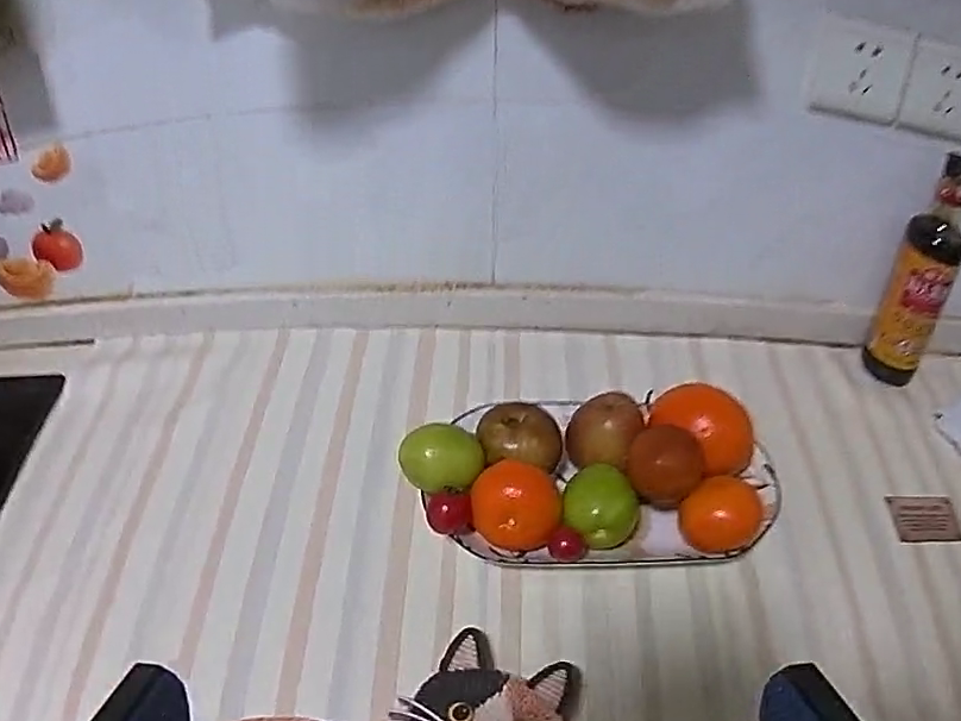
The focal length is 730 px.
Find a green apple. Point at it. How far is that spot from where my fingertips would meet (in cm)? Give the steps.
Where the fingertips would meet: at (469, 649), depth ≈ 13.1 cm
Green apple: at (600, 502), depth ≈ 49.5 cm
Forward = object depth − fingertip depth = 49.5 − 13.1 = 36.4 cm
Right of the fingertips ≈ 8.9 cm
Down from the fingertips ≈ -0.5 cm
Distance = √(forward² + right² + down²) = √(36.4² + 8.9² + (-0.5)²) = 37.5 cm
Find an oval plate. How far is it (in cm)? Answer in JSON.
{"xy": [653, 545], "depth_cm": 52.5}
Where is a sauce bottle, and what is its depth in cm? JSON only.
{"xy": [930, 255], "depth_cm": 54.9}
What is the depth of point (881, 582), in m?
0.506
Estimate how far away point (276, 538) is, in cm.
54.4
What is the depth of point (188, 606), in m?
0.502
